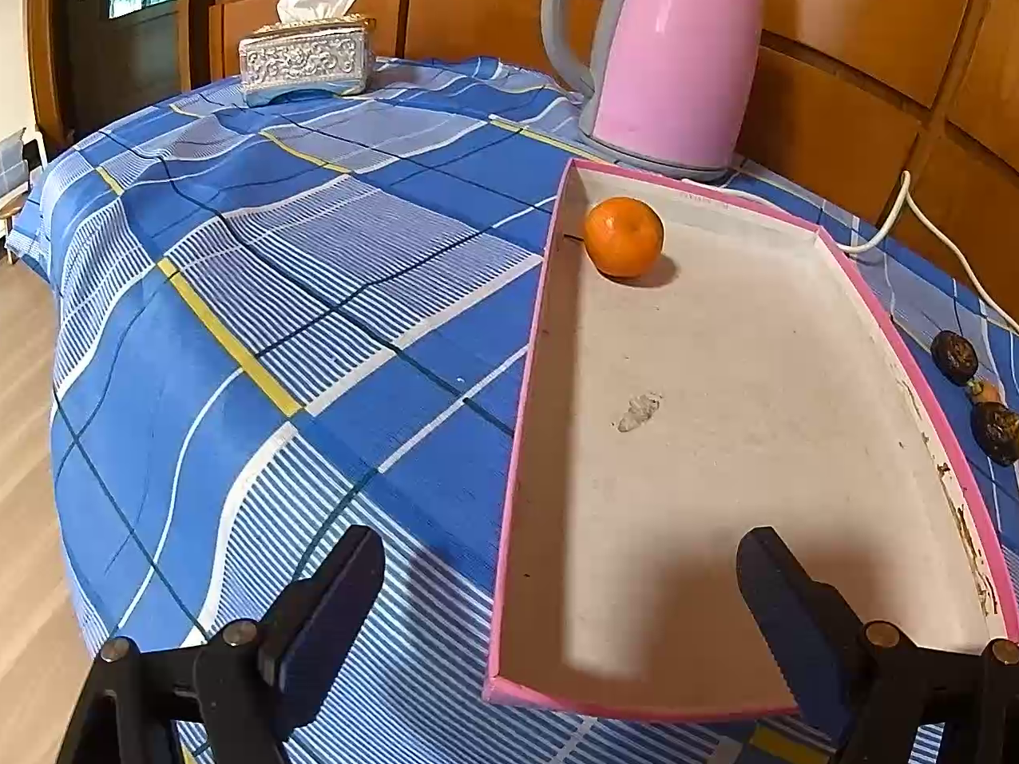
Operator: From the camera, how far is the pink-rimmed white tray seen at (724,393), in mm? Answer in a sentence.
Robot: The range from the camera to the pink-rimmed white tray seen at (724,393) is 202 mm.
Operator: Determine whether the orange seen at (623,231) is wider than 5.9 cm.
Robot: Nope.
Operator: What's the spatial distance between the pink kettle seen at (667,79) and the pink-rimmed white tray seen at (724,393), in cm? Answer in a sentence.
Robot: The actual distance between the pink kettle seen at (667,79) and the pink-rimmed white tray seen at (724,393) is close to 27.5 cm.
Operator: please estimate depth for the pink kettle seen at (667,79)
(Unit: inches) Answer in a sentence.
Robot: In camera coordinates, the pink kettle seen at (667,79) has a depth of 12.7 in.
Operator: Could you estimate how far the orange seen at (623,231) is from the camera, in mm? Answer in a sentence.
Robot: From the lens, the orange seen at (623,231) is about 227 mm away.
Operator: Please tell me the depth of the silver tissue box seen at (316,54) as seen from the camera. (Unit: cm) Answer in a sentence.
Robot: Relative to the camera, the silver tissue box seen at (316,54) sits at a depth of 43.4 cm.
